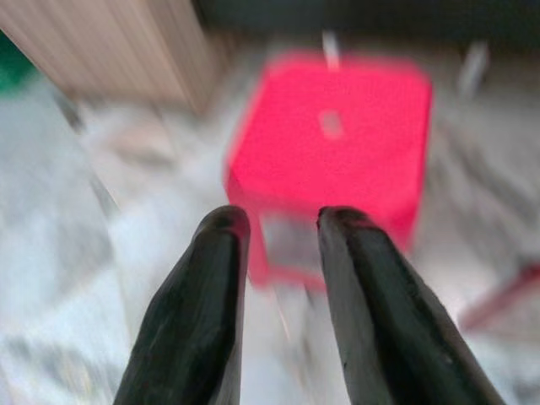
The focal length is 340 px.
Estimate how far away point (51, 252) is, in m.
0.984
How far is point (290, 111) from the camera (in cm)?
49.6
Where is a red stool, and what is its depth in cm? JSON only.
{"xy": [334, 137], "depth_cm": 46.1}
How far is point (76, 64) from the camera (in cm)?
106.8
